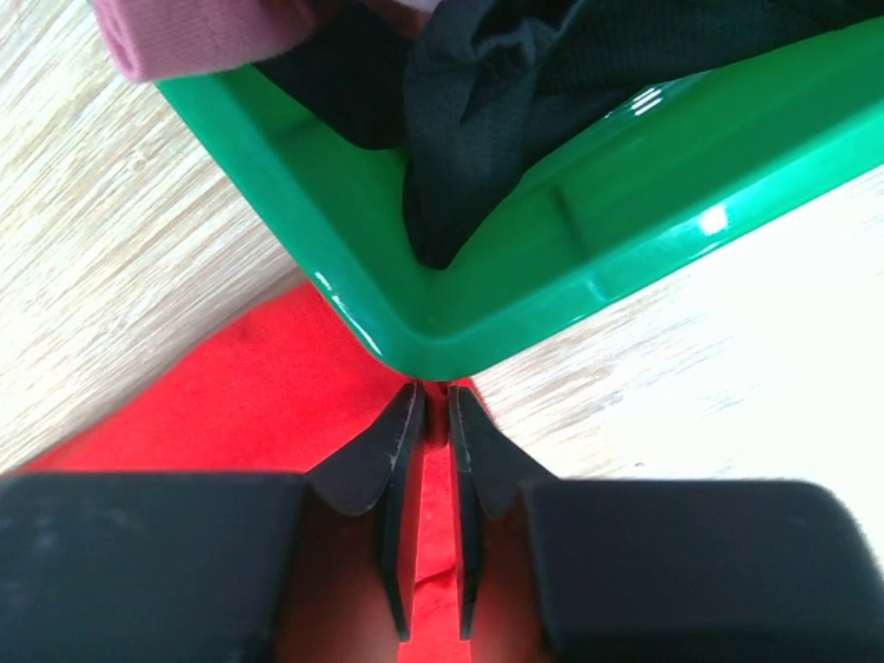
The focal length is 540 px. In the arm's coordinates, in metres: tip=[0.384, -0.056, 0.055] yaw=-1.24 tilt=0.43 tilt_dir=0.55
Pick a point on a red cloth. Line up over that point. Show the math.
Red cloth: pixel (281, 387)
Spot straight below the gripper: (433, 396)
Offset right in the picture ≈ -0.061 m
Offset up in the picture ≈ -0.023 m
Picture right, in the arm's axes = (cos(yaw), sin(yaw)) = (cos(-1.24), sin(-1.24)) = (0.325, -0.946)
Picture up, in the arm's axes = (-sin(yaw), cos(yaw)) = (0.946, 0.325)
Move = offset right × picture right + offset up × picture up = -0.061 × (0.325, -0.946) + (-0.023) × (0.946, 0.325) = (-0.042, 0.050) m
Goal = tip + move = (0.384, -0.056) + (-0.042, 0.050) = (0.342, -0.006) m
Distance to move = √((-0.042)² + 0.050²) = 0.065 m
Lined up before moving (within 0.02 m)? 0.065 ≥ 0.02, so no
